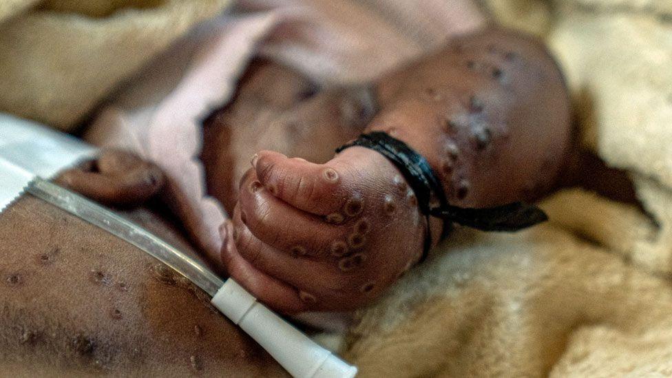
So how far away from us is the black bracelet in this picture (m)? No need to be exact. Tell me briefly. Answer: Approximately 0.21 m.
